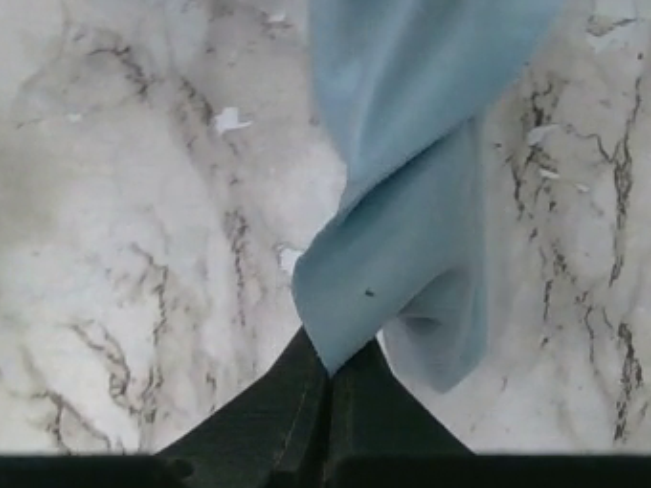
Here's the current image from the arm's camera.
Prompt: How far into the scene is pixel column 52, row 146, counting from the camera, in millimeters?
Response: Roughly 208 mm.

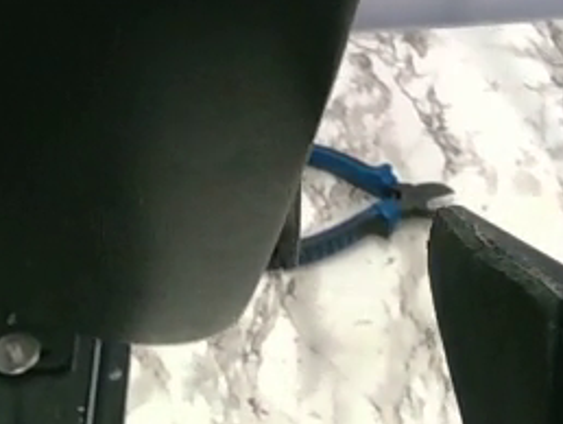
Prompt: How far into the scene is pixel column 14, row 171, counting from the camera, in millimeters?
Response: Roughly 105 mm.

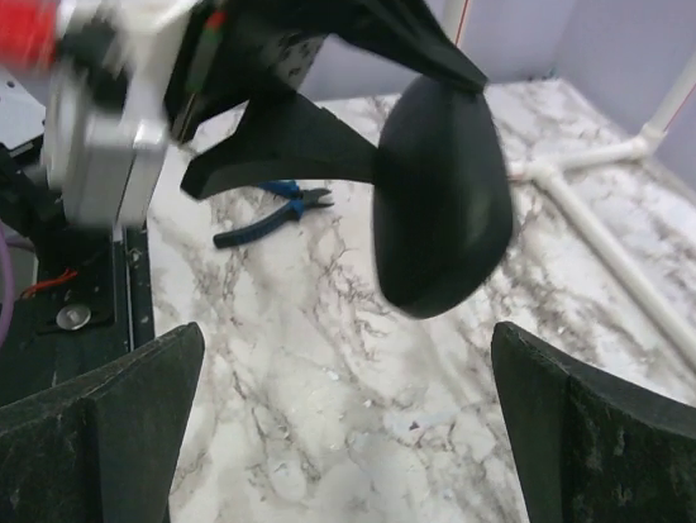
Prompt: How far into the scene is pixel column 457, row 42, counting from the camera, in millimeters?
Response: Roughly 458 mm.

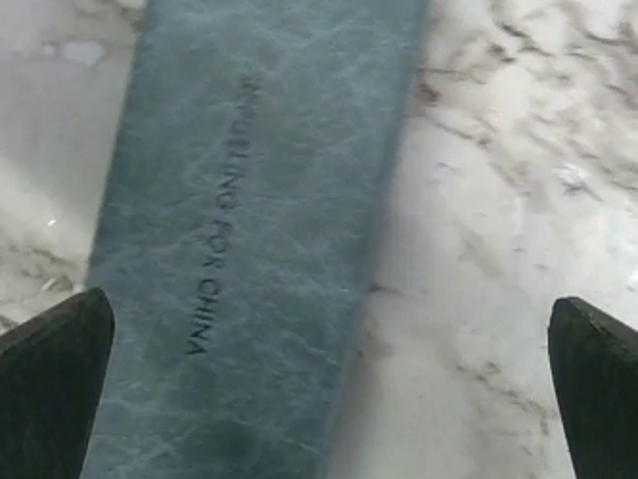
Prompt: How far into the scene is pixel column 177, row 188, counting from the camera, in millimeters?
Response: Roughly 179 mm.

